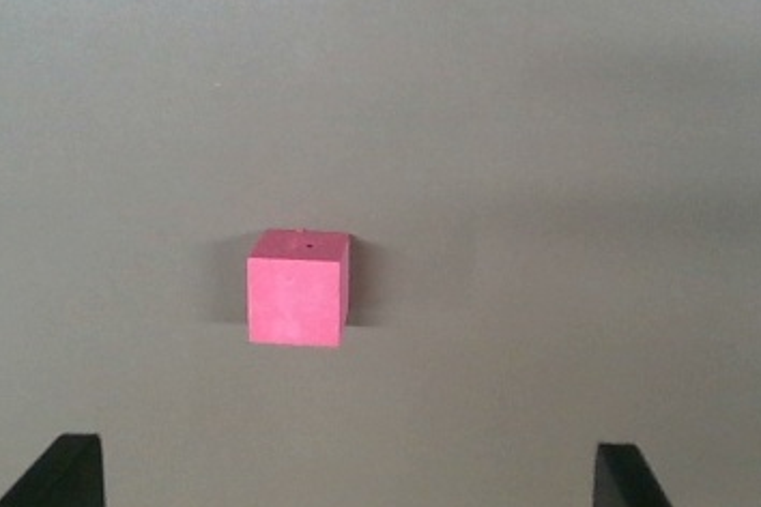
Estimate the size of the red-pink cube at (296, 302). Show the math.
Physical span ≈ 7.7 cm
Endpoints: (295, 345), (299, 232)
Span in the image = √((299 - 295)² + (345 - 232)²) = 113 px
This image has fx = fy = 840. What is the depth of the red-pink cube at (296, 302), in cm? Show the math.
Distance = focal length × physical span / span in the image = 840 × 7.7 / 113 = 57.2 cm
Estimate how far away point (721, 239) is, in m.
0.578
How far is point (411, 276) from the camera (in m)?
0.591
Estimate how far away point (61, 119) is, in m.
0.572
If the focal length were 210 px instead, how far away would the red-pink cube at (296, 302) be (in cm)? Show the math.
Distance = focal length × physical span / span in the image = 210 × 7.7 / 113 = 14.3 cm
